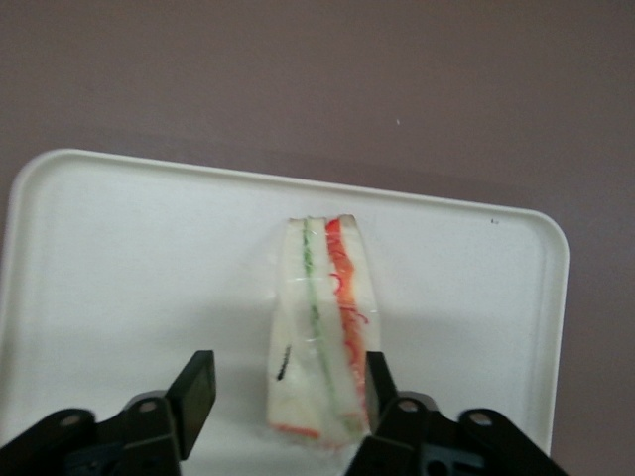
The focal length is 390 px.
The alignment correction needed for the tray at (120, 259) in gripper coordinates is 11.9 cm to the left and 2.6 cm up.
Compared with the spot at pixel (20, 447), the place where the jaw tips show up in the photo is higher.
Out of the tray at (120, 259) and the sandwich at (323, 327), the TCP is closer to the sandwich.
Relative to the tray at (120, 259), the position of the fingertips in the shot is lower.
